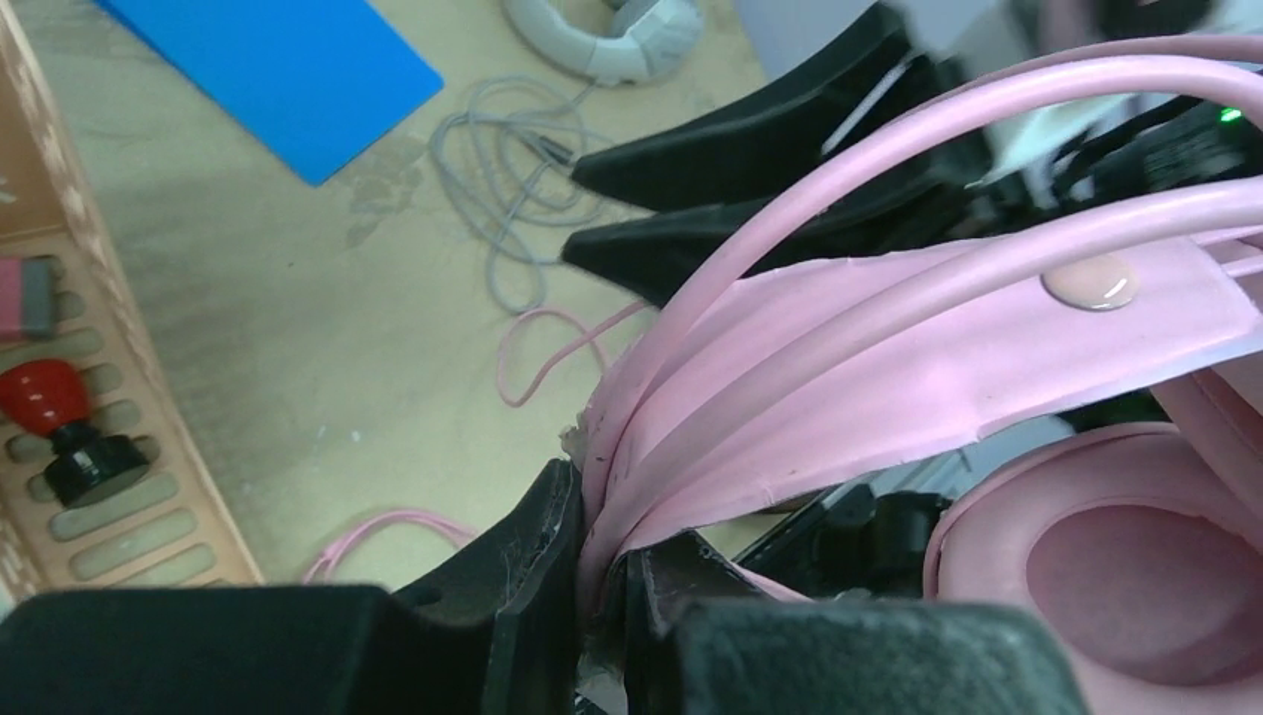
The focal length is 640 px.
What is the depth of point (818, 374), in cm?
8.4
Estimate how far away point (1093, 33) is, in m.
0.154
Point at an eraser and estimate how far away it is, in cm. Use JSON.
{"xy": [29, 297], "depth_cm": 34.3}
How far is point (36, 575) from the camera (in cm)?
32.3
